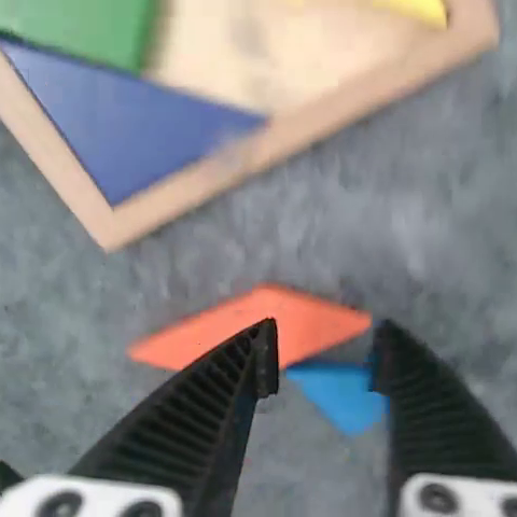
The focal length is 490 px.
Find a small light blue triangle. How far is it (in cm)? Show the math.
Position in the image: (341, 395)
Edge pixels: (320, 409), (365, 364)
Apparent size = sqrt((365 - 320)^2 + (409 - 364)^2) = 64 px
Real size ≈ 2.2 cm
Depth = focal length * real size / apparent size = 490 * 2.2 / 64 = 16.8 cm
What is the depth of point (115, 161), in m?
0.14
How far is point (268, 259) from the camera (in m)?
0.16
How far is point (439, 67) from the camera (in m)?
0.13
